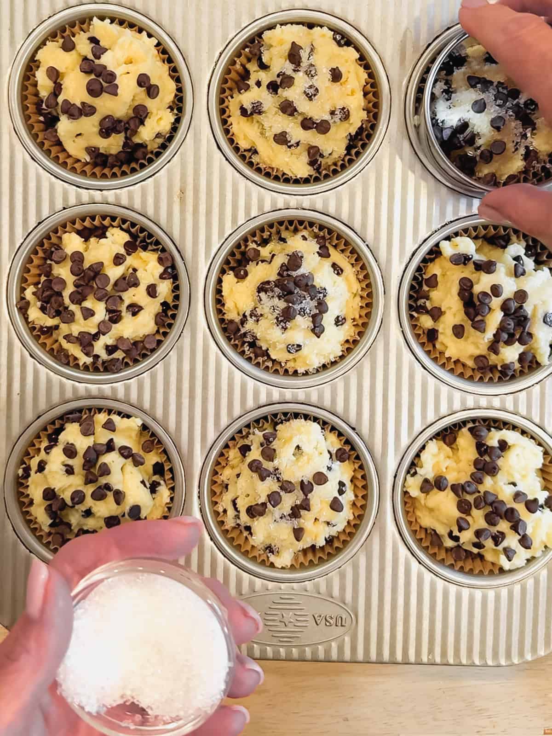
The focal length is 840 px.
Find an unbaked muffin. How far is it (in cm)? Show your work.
Position in the image: (100, 297)
Endpoints: (29, 324), (174, 271)
Span in pixels = sqrt((174 - 29)**2 + (324 - 271)**2) = 154 px
Real span ~ 6.6 cm
Depth = focal length * real span / span in pixels = 840 * 6.6 / 154 = 36.0 cm
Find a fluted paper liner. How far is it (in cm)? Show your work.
Position in the image: (278, 173)
Endpoints: (219, 99), (373, 133)
Span in pixels = sqrt((373 - 219)**2 + (133 - 99)**2) = 158 px
Real span ~ 6.9 cm
Depth = focal length * real span / span in pixels = 840 * 6.9 / 158 = 36.7 cm
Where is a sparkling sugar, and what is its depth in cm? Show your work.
Position in the image: (144, 649)
Endpoints: (71, 642), (227, 659)
Span in pixels = sqrt((227 - 71)**2 + (659 - 642)**2) = 157 px
Real span ~ 5.2 cm
Depth = focal length * real span / span in pixels = 840 * 5.2 / 157 = 27.8 cm
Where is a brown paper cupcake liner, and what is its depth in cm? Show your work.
Position in the image: (58, 149)
Endpoints: (23, 105), (179, 122)
Span in pixels = sqrt((179 - 23)**2 + (122 - 105)**2) = 157 px
Real span ~ 6.8 cm
Depth = focal length * real span / span in pixels = 840 * 6.8 / 157 = 36.4 cm
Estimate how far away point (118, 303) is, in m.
0.358
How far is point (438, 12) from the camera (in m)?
0.359
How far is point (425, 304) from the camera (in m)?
0.371
